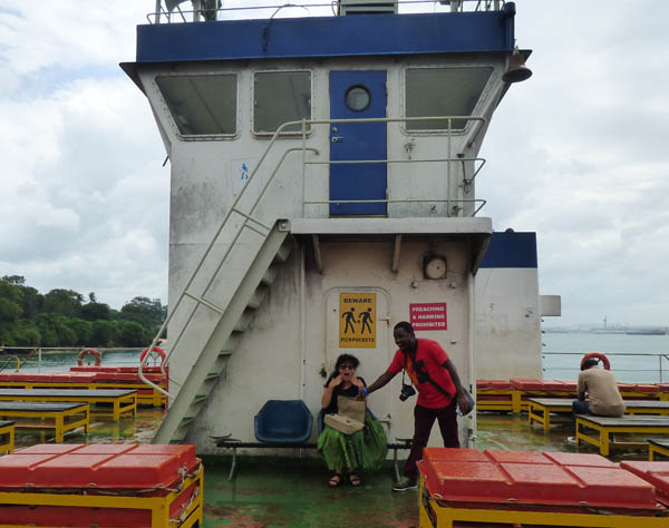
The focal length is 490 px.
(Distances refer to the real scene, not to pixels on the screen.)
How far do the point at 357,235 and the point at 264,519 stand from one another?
2954 millimetres

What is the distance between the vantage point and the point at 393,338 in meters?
5.83

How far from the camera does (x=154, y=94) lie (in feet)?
20.1

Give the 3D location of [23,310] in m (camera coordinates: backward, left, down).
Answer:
(-53.50, 33.80, 5.04)

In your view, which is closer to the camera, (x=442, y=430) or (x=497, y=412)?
(x=442, y=430)

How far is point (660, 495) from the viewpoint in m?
3.16

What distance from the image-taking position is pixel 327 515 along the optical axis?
4348 millimetres

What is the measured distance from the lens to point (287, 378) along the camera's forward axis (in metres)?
5.85

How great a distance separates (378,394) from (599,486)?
3038mm

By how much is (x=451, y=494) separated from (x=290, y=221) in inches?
124

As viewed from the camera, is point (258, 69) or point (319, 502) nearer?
point (319, 502)

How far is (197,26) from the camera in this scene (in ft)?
19.7

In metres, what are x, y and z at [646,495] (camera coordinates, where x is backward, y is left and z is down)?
(-2.98, -1.89, 1.40)

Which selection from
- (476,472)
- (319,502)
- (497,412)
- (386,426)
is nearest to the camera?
(476,472)

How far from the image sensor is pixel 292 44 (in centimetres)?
594

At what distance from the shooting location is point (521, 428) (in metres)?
8.14

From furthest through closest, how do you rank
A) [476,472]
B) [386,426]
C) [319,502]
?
[386,426] → [319,502] → [476,472]

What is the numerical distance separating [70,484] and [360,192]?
4093 mm

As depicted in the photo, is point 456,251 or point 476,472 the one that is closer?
point 476,472

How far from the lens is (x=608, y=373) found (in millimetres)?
6930

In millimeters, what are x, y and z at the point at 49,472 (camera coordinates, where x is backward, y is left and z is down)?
(-3312, 1920, 1409)

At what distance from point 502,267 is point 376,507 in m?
7.66

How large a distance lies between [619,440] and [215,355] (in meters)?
6.09
